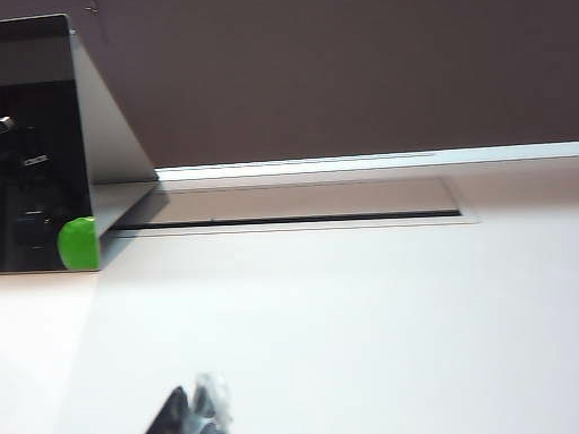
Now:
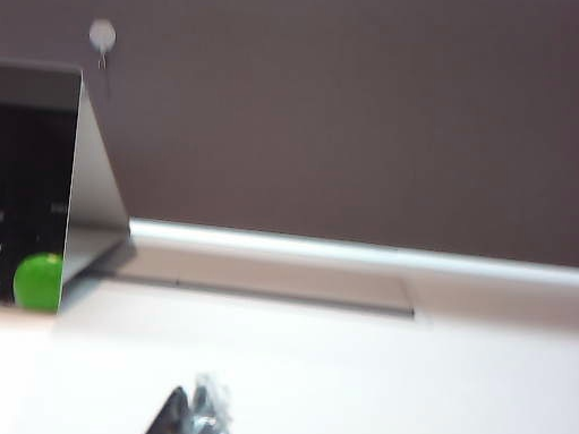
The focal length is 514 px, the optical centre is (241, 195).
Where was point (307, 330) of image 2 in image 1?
[349, 247]
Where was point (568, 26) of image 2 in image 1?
out of view
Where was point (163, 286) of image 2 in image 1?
[198, 227]
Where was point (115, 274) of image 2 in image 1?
[149, 224]
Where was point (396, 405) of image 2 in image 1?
[450, 307]
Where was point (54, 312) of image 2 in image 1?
[97, 269]
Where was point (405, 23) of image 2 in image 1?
out of view
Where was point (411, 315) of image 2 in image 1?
[457, 215]
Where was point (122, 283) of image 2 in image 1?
[158, 231]
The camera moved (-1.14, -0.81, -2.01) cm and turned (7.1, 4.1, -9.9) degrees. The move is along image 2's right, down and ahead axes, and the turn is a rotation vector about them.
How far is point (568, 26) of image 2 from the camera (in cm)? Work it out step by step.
Match in image 1: out of view, so can't triangulate
Estimated depth: about 56.1 cm
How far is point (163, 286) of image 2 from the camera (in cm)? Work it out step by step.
Match in image 1: (198, 227)
Lens distortion: small
Without the rotation = (198, 227) rotated by (-7.1, -4.1, 9.9) degrees = (149, 281)
Disparity in x = 149 - 163 = -14 px
Pixels from centre = 149 - 241 = -92 px
Depth = (focal length * move right - pixels from centre * move ahead) / disparity = (514 * (-1.14) - (-92) * (-2.01)) / (-14) = (-585.96 - 184.92) / (-14) = -770.88 / (-14) = 55.1 cm
